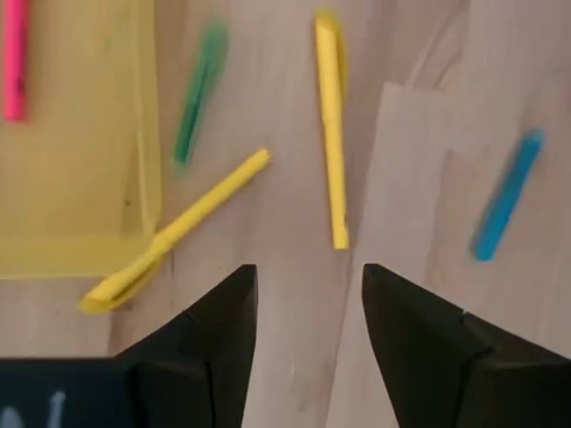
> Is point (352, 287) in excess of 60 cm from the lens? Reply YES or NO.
NO
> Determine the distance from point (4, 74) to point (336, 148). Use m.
Roughly 0.19 m in a straight line.
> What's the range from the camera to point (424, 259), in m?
The depth is 0.24 m.
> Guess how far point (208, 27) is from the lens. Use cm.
Estimated at 22 cm.
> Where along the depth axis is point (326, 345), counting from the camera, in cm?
24 cm.
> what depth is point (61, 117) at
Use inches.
8 in or so.
